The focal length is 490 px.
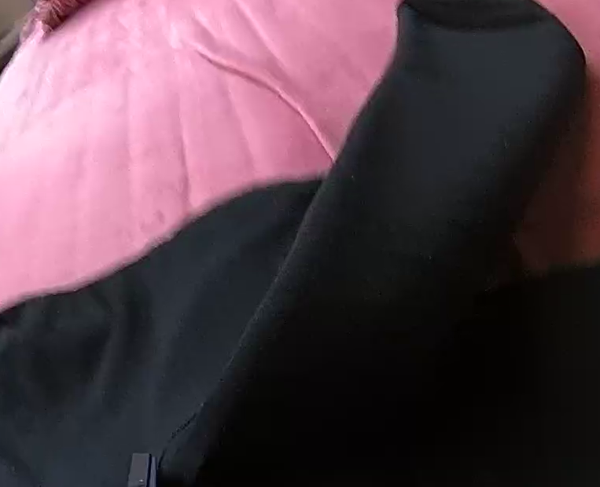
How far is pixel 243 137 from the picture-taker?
345 millimetres

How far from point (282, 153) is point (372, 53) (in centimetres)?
12.7

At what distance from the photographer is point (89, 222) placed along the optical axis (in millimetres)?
352

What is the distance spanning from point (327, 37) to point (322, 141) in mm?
153

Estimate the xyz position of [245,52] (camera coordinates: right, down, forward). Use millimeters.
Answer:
(-42, -185, 437)

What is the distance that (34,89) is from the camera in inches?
26.34

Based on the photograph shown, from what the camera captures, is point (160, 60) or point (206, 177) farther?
point (160, 60)

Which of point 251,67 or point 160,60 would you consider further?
point 160,60

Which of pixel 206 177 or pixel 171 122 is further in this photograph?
pixel 171 122

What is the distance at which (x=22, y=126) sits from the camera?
0.581m

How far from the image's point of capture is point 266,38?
1.448ft

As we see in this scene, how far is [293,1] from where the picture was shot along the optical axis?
482mm

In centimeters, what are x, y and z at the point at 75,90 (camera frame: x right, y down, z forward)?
(-28.0, -21.4, 56.6)

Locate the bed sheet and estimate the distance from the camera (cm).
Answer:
(211, 104), 39.4 cm

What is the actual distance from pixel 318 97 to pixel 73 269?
0.220 metres

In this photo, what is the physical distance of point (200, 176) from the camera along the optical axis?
13.13 inches

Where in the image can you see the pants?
(406, 302)

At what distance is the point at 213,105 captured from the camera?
1.289 feet

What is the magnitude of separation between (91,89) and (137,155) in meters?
0.226
